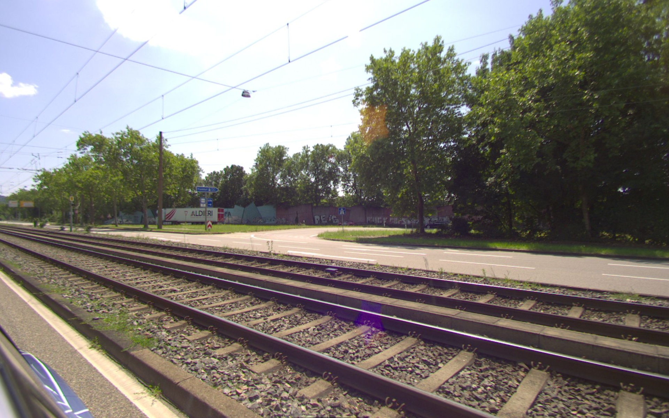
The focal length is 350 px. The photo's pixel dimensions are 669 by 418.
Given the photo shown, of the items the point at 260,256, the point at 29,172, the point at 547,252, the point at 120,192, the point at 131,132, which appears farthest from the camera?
the point at 120,192

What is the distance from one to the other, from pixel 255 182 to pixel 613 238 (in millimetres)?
65552

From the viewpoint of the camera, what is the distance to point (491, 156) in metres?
27.0

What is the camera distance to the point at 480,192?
2589cm

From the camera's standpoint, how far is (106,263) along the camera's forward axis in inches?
430

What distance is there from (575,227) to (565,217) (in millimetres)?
2391

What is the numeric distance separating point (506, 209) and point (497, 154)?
4.69 m

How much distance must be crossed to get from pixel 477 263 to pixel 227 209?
7301 cm

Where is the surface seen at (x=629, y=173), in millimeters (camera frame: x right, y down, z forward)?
(16894, -1842, 19563)

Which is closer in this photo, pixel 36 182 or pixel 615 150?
pixel 615 150

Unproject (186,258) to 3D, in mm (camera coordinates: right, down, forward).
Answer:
(-4684, 1620, 11431)

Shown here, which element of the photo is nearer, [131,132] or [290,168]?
[131,132]

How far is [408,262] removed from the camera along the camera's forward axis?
1110 centimetres

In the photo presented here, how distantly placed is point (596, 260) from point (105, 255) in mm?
17374

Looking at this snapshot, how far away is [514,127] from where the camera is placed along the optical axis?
61.4 feet

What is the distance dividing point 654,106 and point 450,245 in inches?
493

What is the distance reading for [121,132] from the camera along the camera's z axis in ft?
147

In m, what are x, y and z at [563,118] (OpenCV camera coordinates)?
(12.56, -4.62, 18.61)

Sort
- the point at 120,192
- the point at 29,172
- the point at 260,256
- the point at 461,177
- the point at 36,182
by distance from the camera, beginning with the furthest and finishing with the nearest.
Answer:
the point at 36,182
the point at 120,192
the point at 29,172
the point at 461,177
the point at 260,256

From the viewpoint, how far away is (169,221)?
260ft

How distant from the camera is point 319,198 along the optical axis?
74.2 metres

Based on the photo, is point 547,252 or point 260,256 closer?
point 260,256

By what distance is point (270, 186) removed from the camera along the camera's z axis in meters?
76.9
